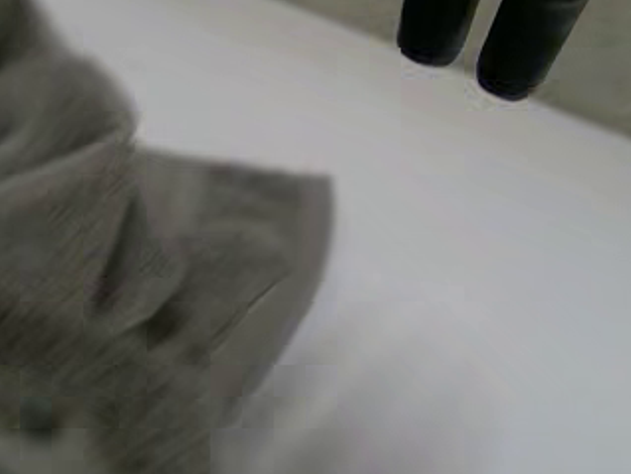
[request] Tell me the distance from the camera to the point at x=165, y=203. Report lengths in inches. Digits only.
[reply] 14.4
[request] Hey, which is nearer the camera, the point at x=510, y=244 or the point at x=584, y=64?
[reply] point at x=510, y=244
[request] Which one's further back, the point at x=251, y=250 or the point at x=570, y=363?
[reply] point at x=570, y=363
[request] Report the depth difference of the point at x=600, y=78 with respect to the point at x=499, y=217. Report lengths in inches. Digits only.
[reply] 6.5
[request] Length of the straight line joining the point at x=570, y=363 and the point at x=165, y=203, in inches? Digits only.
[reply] 9.1
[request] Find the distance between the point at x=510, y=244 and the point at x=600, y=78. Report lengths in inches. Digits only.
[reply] 10.4
